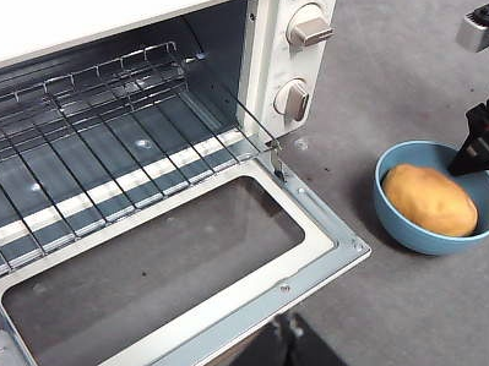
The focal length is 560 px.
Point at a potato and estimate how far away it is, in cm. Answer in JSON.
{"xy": [423, 195], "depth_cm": 49.4}
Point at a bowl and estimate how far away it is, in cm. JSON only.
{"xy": [481, 185], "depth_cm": 52.0}
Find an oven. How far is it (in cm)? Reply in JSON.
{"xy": [102, 218], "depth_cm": 45.6}
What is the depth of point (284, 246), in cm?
50.4
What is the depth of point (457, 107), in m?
0.659
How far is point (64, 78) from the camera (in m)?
0.543
